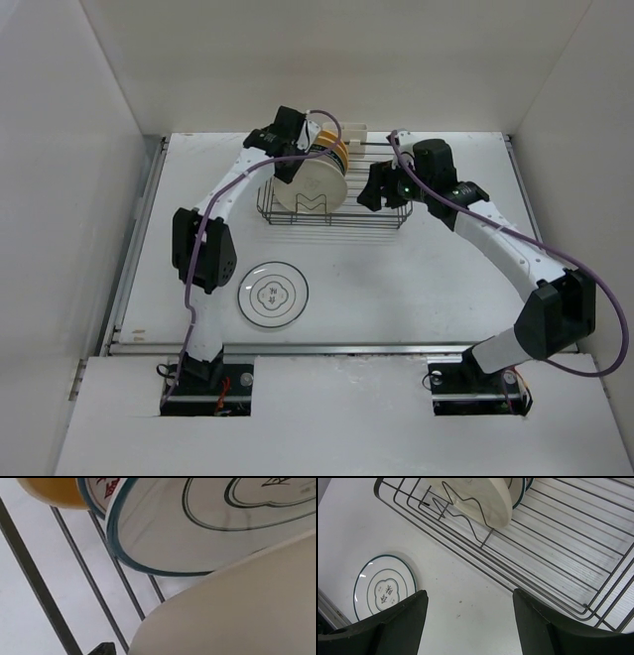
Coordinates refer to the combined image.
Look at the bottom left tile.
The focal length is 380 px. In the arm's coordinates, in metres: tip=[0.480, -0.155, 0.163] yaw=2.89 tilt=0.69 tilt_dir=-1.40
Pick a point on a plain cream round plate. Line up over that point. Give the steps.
Plain cream round plate: at (309, 614)
Spot straight below the gripper: (211, 582)
Gap right in the picture ≈ 0.057 m
Gap up in the picture ≈ 0.033 m, ignoring height (the point only appears below the landing spot because of the viewpoint)
Picture right, in the arm's axes = (cos(yaw), sin(yaw)) = (cos(2.89), sin(2.89)) = (-0.969, 0.249)
Picture up, in the arm's axes = (-sin(yaw), cos(yaw)) = (-0.249, -0.969)
Move = gap right · picture right + gap up · picture up = 0.057 · (-0.969, 0.249) + 0.033 · (-0.249, -0.969) = (-0.063, -0.018) m
Target = tip + move = (0.480, -0.155) + (-0.063, -0.018) = (0.417, -0.173) m
Length of the move = √((-0.063)² + (-0.018)²) = 0.066 m
Lined up before moving (within 0.02 m)? 0.066 ≥ 0.02, so no
